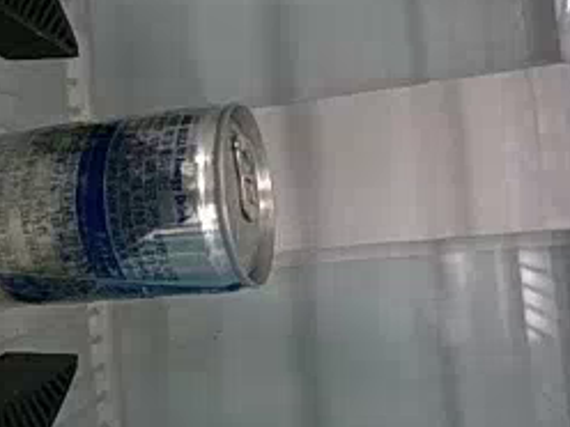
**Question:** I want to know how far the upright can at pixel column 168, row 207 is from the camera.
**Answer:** ~11.8 cm

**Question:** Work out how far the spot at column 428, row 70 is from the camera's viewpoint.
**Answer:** ~28.4 cm

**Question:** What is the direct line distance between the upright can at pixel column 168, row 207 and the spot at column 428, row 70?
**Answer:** ~21.3 cm

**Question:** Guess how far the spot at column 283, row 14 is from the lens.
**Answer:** ~29.7 cm

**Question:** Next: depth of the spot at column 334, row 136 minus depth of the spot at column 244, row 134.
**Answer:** ~13.7 cm

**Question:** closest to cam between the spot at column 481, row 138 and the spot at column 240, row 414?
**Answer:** The spot at column 481, row 138

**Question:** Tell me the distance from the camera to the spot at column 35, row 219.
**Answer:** ~12.4 cm

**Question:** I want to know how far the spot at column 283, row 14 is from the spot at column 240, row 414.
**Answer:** ~24.8 cm

